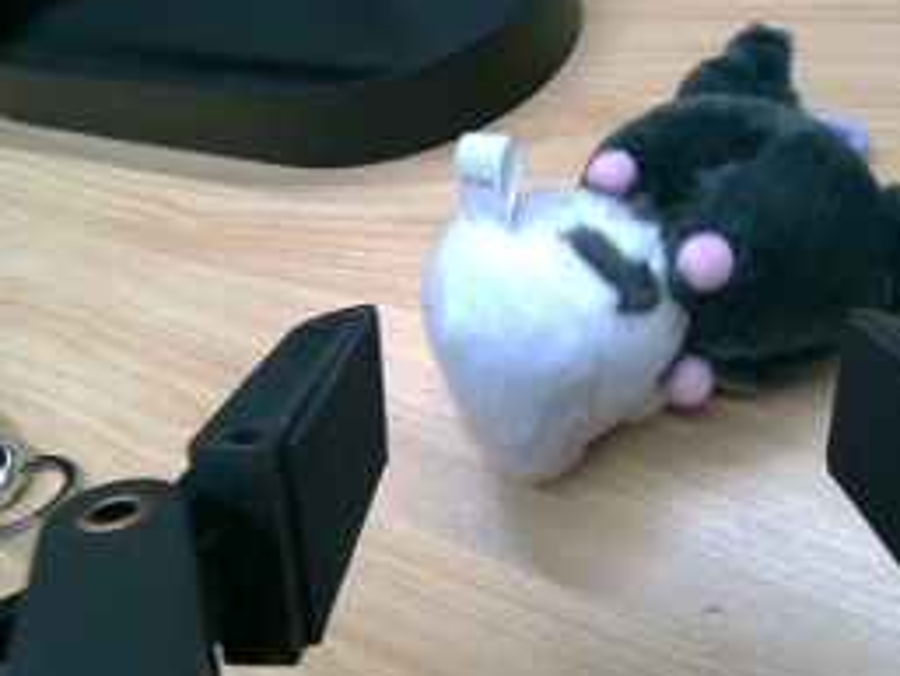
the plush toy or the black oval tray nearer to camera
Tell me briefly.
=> The plush toy is in front.
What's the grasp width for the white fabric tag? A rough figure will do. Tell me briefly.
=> I'd say 11 mm.
